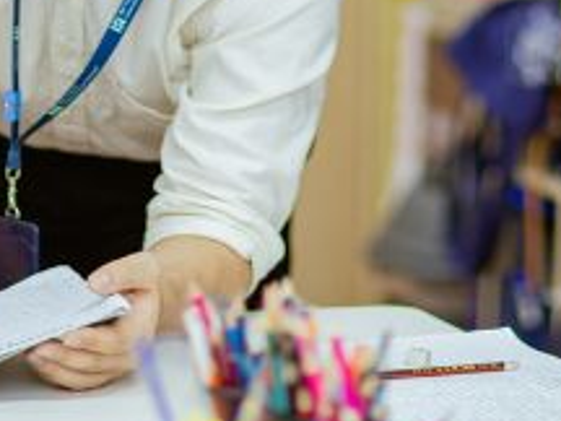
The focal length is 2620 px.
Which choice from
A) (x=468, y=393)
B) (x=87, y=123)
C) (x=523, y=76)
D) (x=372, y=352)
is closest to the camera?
(x=372, y=352)

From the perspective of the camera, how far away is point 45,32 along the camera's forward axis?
8.92 feet

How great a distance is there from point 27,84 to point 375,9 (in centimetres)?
238

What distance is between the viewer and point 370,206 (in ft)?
16.9

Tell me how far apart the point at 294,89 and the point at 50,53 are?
0.28 m

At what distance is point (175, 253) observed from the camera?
2.55m

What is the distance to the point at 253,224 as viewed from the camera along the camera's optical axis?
8.58 feet

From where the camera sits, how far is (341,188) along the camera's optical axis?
512 centimetres

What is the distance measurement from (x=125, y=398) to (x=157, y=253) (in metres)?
0.27

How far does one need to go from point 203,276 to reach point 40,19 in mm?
356

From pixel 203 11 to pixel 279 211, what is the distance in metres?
0.22

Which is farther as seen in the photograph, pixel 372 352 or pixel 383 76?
pixel 383 76

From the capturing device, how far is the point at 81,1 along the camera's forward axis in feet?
8.82

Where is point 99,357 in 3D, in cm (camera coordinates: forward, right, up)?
(231, -16, -13)

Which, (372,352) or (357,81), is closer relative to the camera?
(372,352)

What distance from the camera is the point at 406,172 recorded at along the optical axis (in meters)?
5.07

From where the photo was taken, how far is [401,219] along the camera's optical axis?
504 cm

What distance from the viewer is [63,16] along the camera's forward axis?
8.87 feet

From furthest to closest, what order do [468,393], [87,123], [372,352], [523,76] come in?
[523,76]
[87,123]
[468,393]
[372,352]

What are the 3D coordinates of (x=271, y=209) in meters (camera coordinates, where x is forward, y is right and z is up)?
(2.66, -0.01, 0.00)

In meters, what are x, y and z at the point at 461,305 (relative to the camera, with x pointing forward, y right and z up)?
(5.01, 0.34, -0.18)

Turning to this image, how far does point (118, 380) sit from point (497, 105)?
7.65 ft

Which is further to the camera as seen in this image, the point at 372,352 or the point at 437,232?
the point at 437,232
